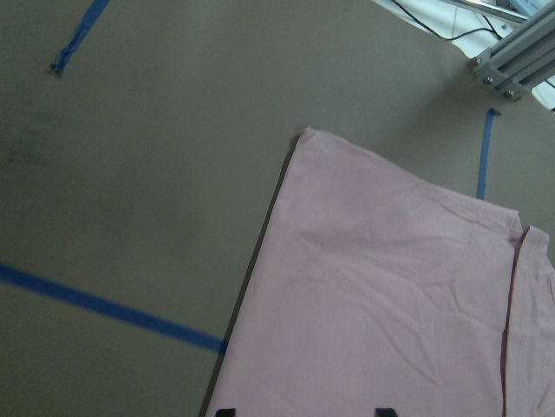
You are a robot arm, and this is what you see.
Which of the surface at 144,203 and the surface at 257,44 is the camera farther from?
The surface at 257,44, I'd say.

For the log: distance between the surface at 257,44 and the surface at 144,203, in inches? Round it.
~7 inches

Camera distance of the surface at 309,342, in inches? Round it.
12 inches.

How far back from the lens is the surface at 377,265, in inches? Round it.
Roughly 14 inches.

